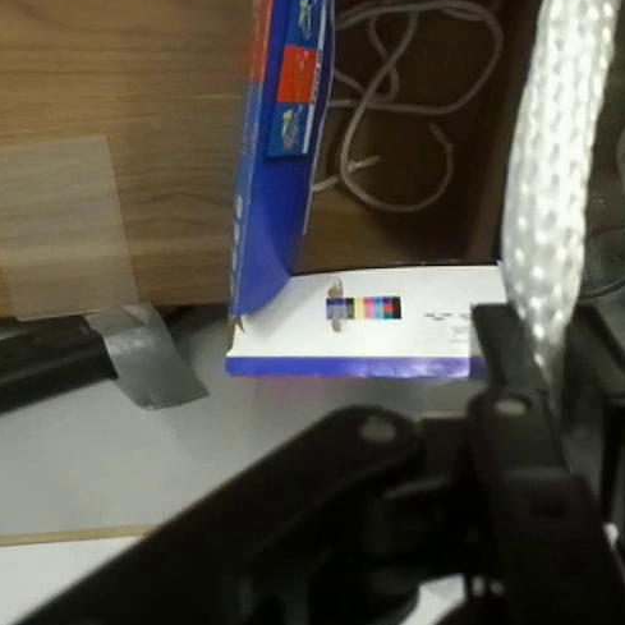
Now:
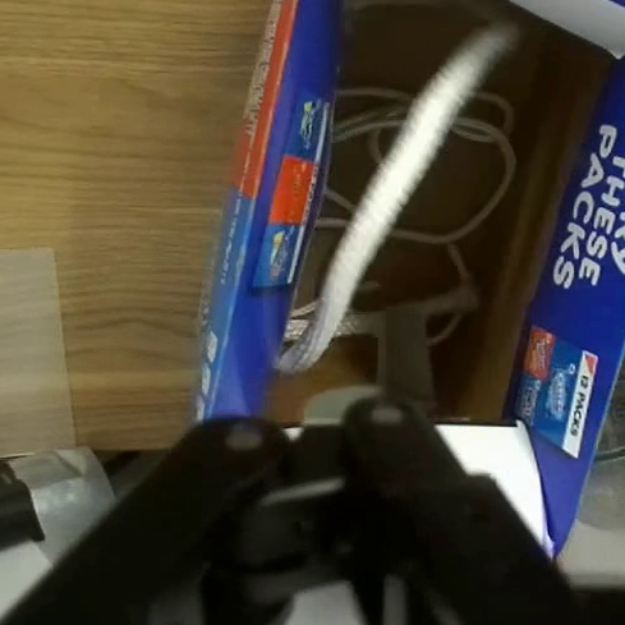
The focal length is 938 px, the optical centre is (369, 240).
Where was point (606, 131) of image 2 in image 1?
hidden
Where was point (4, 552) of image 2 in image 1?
[88, 387]
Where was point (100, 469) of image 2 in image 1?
[160, 320]
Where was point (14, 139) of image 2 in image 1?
[64, 42]
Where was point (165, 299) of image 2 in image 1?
[204, 174]
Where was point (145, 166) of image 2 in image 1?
[177, 59]
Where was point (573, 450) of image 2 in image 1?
hidden
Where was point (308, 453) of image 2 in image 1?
on the gripper
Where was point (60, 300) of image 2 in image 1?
[116, 179]
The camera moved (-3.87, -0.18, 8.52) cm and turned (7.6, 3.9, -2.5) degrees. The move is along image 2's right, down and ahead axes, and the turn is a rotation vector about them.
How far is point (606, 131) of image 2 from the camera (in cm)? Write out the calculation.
Same point in image 1: hidden, so can't triangulate
Estimated depth ≈ 43.6 cm
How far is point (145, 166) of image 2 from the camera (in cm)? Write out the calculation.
Same point in image 1: (177, 59)
Lens distortion: small
With the camera's turn undone = (177, 59) rotated by (-7.6, -3.9, 2.5) degrees = (119, 174)
Shift in x = 119 - 145 = -26 px
Pixels from centre = 119 - 369 = -250 px
Depth = (focal length * move right - pixels from centre * move ahead) / shift = (938 * (-3.87) - (-250) * 8.52) / (-26) = (-3630.06 - (-2130)) / (-26) = -1500.06 / (-26) = 57.7 cm
